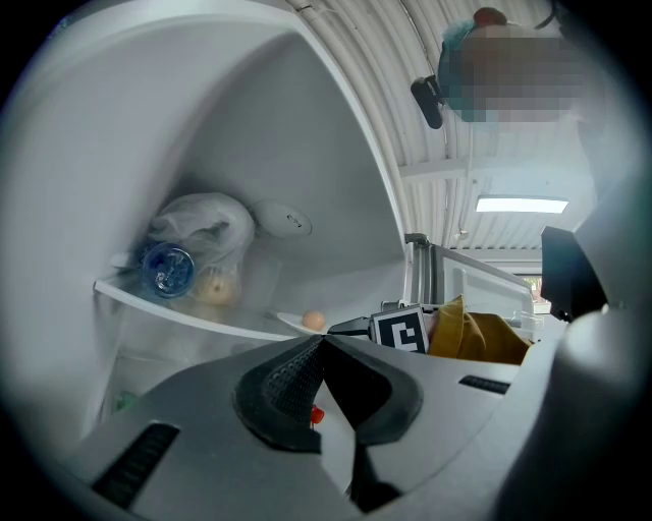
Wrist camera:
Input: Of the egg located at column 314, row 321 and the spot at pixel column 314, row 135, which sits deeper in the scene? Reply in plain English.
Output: I think the egg located at column 314, row 321.
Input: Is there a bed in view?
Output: no
